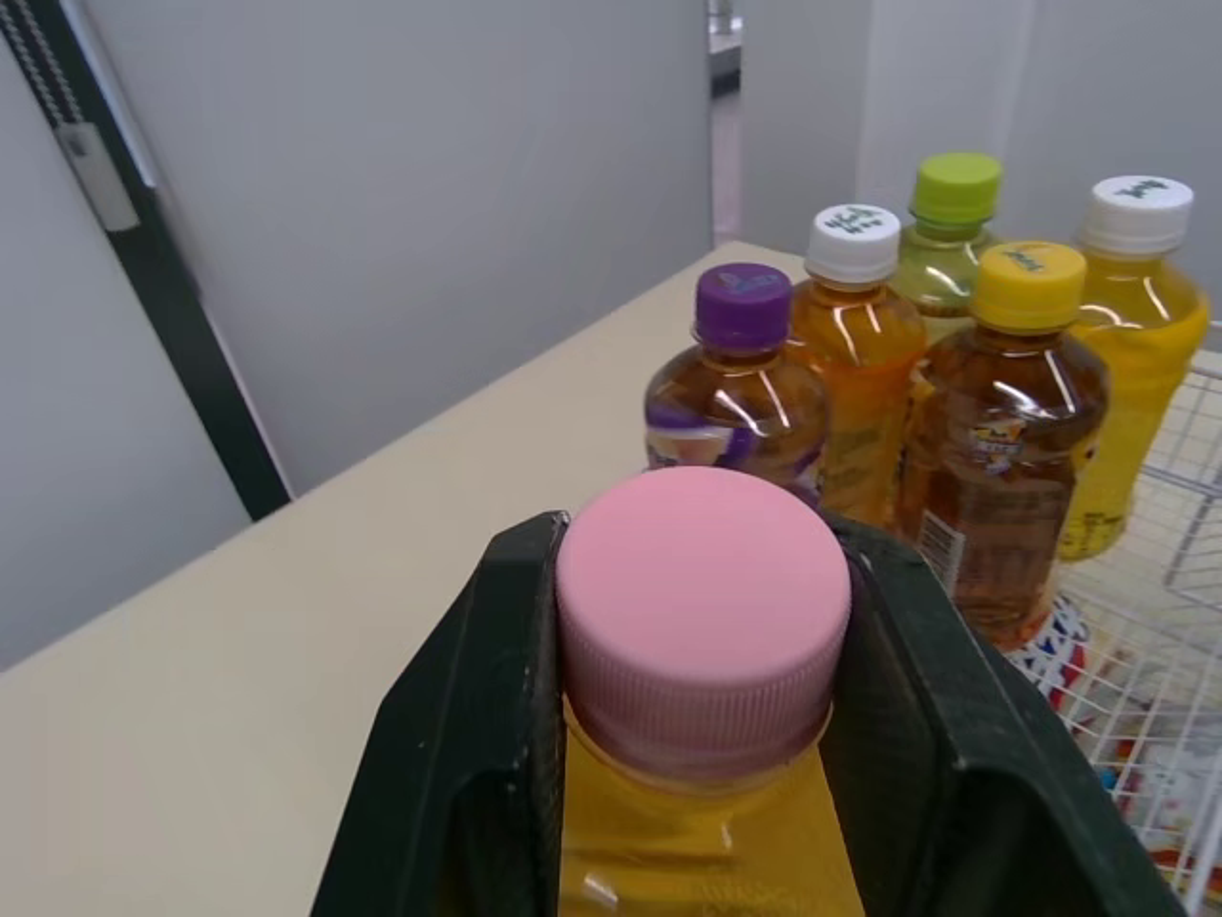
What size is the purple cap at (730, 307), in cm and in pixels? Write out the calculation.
Real span ≈ 2.8 cm
Edge pixels: (695, 307), (789, 307)
Span in pixels = 789 − 695 = 94 px
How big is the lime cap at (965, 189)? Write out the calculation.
Real span ≈ 3.0 cm
Edge pixels: (916, 177), (996, 197)
Span in pixels = √((996 − 916)² + (197 − 177)²) = 82 px
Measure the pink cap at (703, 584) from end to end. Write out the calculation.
Real span ≈ 3.5 cm
Edge pixels: (703, 469), (703, 778)
Span in pixels = 778 − 469 = 309 px
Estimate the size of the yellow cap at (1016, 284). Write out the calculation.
Real span ≈ 2.9 cm
Edge pixels: (978, 278), (1080, 296)
Span in pixels = √((1080 − 978)² + (296 − 278)²) = 104 px
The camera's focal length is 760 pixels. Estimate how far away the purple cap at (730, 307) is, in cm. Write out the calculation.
Depth = focal length × real span ÷ span in pixels = 760 × 2.8 ÷ 94 = 22.6 cm
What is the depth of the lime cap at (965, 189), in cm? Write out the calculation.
Depth = focal length × real span ÷ span in pixels = 760 × 3.0 ÷ 82 = 27.8 cm
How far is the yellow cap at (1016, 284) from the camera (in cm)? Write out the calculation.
Depth = focal length × real span ÷ span in pixels = 760 × 2.9 ÷ 104 = 21.2 cm
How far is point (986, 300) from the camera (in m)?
0.23
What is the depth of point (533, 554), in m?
0.08
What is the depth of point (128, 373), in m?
0.64
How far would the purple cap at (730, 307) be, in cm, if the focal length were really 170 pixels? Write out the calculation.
Depth = focal length × real span ÷ span in pixels = 170 × 2.8 ÷ 94 = 5.1 cm
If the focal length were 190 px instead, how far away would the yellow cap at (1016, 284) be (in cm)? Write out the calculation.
Depth = focal length × real span ÷ span in pixels = 190 × 2.9 ÷ 104 = 5.3 cm
